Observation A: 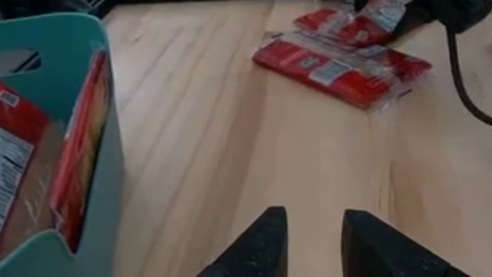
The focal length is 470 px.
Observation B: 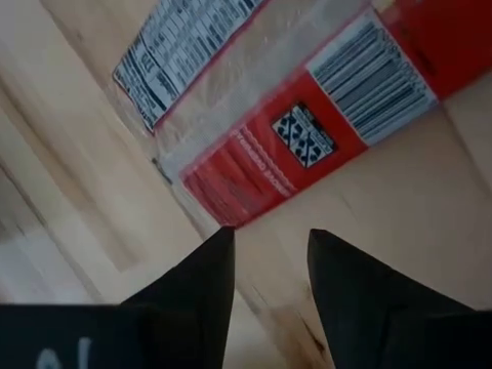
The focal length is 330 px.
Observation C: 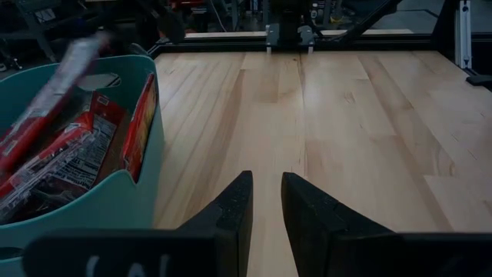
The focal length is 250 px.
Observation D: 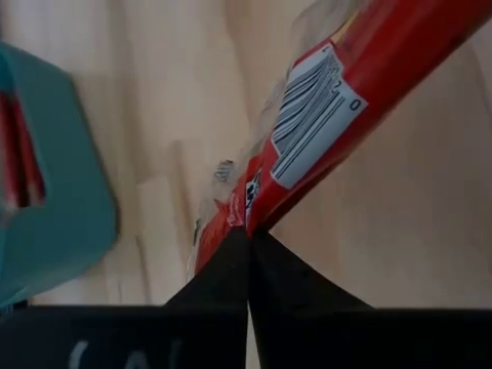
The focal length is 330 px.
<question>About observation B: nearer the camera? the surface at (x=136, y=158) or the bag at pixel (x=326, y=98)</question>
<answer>Looks like the bag at pixel (x=326, y=98).</answer>
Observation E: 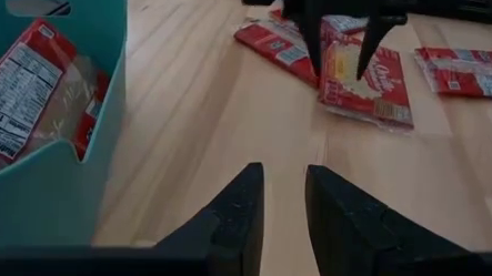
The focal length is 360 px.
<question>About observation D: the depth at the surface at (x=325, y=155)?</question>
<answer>3.3 in or so.</answer>
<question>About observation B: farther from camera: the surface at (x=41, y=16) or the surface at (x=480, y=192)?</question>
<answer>The surface at (x=41, y=16) is deeper.</answer>
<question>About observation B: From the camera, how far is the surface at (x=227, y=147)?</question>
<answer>6.5 in from the camera.</answer>
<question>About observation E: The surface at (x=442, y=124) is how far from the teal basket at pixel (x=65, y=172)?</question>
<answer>Somewhere around 14.6 in.</answer>
